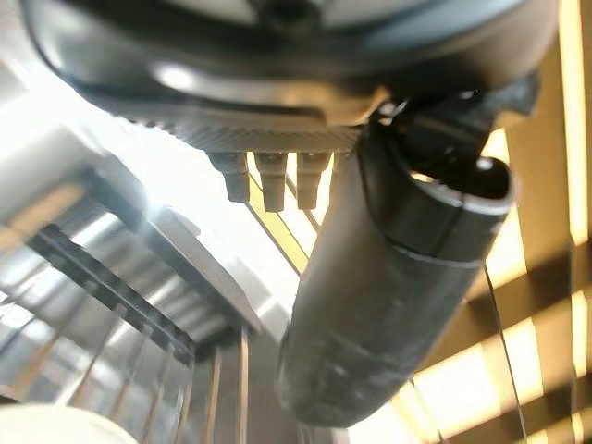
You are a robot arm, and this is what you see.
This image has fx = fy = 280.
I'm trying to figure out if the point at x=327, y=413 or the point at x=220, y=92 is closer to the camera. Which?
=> The point at x=220, y=92
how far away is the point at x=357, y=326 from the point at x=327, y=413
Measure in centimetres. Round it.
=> About 4 centimeters
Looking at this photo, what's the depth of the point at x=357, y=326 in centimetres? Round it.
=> About 6 centimeters
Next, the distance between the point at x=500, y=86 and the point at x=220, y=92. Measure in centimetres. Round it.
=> About 5 centimeters
